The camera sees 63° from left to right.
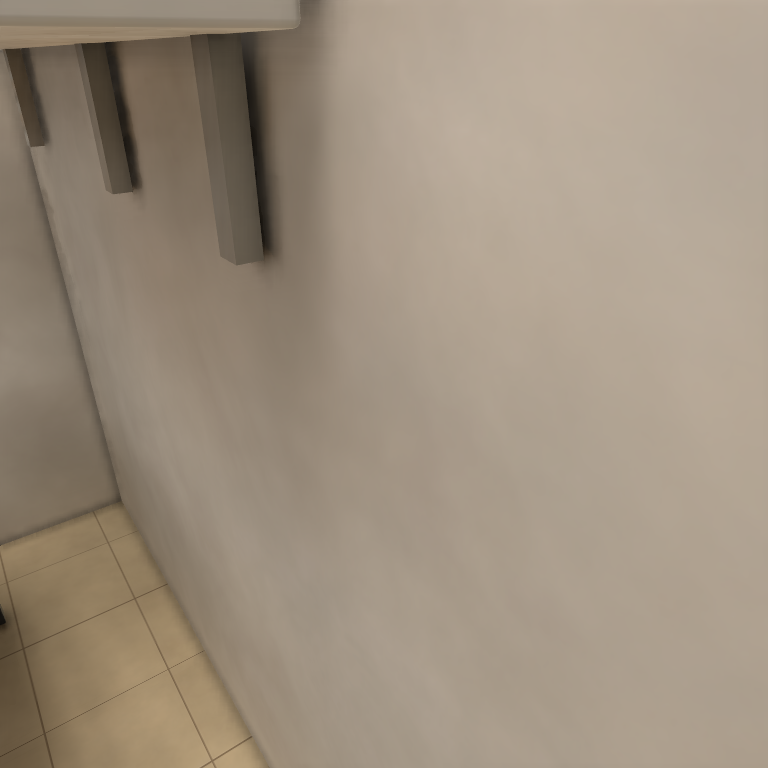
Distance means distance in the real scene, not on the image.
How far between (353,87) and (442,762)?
64.3 cm

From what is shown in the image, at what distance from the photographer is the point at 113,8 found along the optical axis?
1.223 ft

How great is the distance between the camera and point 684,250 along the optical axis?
282mm

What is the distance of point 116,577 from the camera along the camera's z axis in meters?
1.95

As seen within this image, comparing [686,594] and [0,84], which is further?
[0,84]

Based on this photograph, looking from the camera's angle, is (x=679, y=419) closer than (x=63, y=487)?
Yes

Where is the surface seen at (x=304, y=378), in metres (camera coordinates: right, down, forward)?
(-0.084, -0.006, 0.661)

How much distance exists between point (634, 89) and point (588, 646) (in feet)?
1.09

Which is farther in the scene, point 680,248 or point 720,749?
point 720,749

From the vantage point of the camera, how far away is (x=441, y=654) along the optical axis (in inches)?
23.02

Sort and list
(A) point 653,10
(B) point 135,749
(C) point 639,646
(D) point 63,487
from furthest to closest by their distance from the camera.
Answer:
(D) point 63,487 → (B) point 135,749 → (C) point 639,646 → (A) point 653,10

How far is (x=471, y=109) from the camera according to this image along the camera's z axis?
363mm

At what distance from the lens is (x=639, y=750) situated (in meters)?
0.40

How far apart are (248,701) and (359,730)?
26.72 inches

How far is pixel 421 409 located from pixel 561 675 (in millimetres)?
216

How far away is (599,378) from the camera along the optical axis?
1.122 feet

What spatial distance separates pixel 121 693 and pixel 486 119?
5.631 feet

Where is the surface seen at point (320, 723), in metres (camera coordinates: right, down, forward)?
(-0.099, 0.532, 0.983)

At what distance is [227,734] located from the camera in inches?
58.94

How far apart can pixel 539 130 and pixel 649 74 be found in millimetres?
65

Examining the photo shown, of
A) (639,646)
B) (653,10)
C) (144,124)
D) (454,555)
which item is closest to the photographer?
(653,10)

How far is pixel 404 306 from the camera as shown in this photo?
1.555 ft

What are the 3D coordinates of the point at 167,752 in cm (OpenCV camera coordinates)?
(-50.4, 85.7, 146.0)
